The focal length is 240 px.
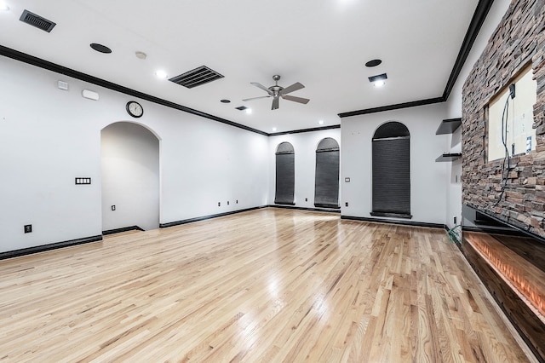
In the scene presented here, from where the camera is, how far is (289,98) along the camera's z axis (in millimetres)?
4184

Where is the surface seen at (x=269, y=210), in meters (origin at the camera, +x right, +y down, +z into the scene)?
(-0.11, 1.06, 8.51)

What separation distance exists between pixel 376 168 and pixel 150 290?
571 centimetres

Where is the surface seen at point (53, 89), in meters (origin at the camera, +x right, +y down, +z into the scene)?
(-3.61, -1.51, 3.88)

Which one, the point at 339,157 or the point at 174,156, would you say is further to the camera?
the point at 339,157

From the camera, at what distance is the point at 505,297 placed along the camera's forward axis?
1.93 meters

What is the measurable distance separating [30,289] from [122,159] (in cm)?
399

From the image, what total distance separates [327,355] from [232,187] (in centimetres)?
642

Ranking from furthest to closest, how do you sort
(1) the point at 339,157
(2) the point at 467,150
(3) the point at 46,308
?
(1) the point at 339,157, (2) the point at 467,150, (3) the point at 46,308

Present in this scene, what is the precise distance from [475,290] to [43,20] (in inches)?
224

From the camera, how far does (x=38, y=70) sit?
3729 millimetres

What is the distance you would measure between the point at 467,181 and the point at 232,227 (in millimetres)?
4550

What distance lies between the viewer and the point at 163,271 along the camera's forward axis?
118 inches

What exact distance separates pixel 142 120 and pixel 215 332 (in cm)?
483

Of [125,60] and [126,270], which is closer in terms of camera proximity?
[126,270]

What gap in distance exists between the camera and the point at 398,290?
2441 mm

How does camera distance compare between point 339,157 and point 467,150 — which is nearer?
point 467,150

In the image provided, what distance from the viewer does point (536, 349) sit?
1477 millimetres

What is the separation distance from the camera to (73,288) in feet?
8.38

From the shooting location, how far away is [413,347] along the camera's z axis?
5.30 ft

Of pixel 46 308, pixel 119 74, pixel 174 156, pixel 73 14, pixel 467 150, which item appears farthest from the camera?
pixel 174 156

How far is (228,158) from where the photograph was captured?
749 centimetres

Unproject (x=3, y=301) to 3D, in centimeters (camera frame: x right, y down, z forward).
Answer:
(-262, 116, 229)
